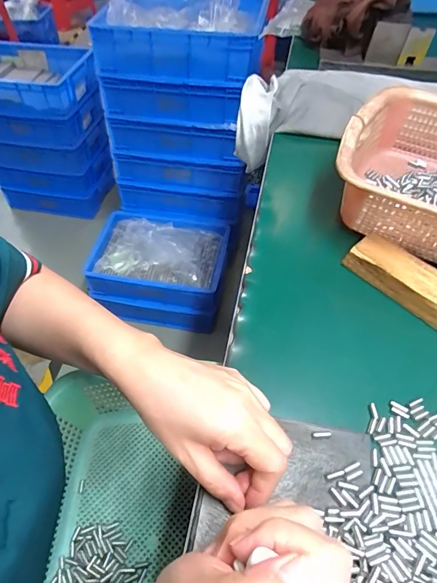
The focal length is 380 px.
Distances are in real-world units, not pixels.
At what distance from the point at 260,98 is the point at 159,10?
2.348 ft

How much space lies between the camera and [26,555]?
195mm

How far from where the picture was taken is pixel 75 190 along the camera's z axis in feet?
4.860

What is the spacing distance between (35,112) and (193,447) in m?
1.373

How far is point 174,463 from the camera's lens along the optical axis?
386 millimetres

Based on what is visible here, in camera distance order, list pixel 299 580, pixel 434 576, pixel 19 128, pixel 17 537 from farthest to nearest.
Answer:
1. pixel 19 128
2. pixel 434 576
3. pixel 17 537
4. pixel 299 580

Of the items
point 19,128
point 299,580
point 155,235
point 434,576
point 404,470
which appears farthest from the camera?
point 19,128

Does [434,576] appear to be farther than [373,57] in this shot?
No

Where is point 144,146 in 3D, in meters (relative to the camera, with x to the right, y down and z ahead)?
(-0.221, -0.413, 1.134)

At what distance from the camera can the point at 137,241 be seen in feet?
3.854

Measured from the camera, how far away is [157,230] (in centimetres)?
123.5

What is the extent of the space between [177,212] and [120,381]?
108.1 cm

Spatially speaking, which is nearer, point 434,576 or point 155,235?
point 434,576

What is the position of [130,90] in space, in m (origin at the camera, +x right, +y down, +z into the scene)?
(-0.231, -0.511, 1.020)

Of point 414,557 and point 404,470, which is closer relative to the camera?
point 414,557

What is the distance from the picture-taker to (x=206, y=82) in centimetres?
98.6

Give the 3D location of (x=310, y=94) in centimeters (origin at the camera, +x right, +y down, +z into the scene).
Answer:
(12.2, -26.6, 56.8)

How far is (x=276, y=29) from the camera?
84.2 centimetres

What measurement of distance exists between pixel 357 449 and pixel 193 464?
0.417ft

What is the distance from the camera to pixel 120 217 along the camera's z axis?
1.269 metres

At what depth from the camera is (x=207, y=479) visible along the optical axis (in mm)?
235

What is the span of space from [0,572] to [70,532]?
19.1 centimetres

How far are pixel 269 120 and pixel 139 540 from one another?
21.64 inches
